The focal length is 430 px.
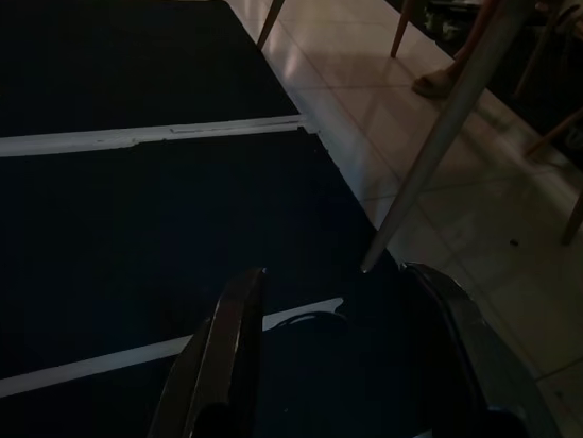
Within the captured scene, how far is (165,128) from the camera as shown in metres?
0.72

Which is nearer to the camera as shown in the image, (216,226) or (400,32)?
(216,226)

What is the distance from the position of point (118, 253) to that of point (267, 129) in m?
0.36

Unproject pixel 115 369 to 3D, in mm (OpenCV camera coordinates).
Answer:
(-191, 162, 461)

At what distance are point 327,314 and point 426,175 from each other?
21.8 cm

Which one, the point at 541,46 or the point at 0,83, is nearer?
the point at 0,83

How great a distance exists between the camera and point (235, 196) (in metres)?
0.65

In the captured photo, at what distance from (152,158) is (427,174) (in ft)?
1.36

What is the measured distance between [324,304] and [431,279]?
0.47m

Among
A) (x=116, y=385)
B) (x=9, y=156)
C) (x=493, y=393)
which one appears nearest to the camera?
(x=493, y=393)

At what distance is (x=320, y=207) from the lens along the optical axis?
672mm

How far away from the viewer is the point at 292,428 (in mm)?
455

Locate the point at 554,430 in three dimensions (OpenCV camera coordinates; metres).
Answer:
(0.039, 0.031, 0.062)

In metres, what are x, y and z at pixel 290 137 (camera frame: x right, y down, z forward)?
(-0.002, -0.151, 0.785)

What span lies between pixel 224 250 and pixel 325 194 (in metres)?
0.21

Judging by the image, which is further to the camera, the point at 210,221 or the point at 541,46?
the point at 541,46

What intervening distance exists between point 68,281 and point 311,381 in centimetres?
31.5

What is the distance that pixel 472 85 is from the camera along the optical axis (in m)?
0.48

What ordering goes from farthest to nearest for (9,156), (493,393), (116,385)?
(9,156), (116,385), (493,393)

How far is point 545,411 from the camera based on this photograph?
0.211 feet

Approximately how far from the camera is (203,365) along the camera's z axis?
0.235 feet

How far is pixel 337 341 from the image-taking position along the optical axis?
52.2cm

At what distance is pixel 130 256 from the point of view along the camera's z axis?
0.55m
